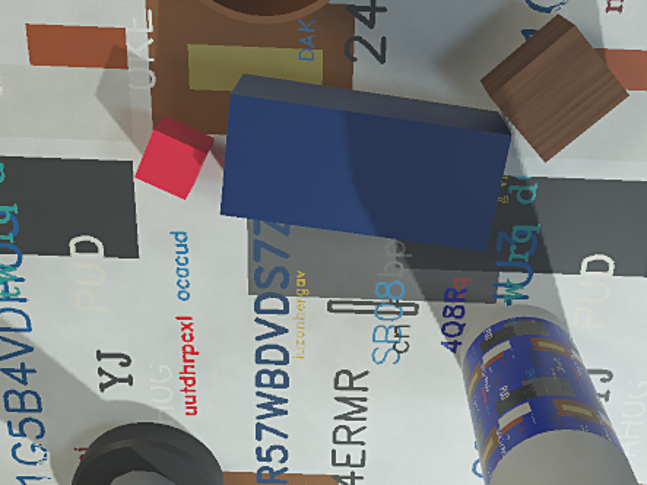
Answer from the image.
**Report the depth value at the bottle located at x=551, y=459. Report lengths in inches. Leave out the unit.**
13.9

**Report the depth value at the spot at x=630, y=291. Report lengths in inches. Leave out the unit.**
18.8

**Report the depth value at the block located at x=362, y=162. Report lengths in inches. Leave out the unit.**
16.0

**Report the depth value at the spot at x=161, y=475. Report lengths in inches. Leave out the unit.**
20.2

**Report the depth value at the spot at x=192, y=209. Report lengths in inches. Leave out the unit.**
18.5

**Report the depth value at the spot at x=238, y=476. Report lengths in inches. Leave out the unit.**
21.1

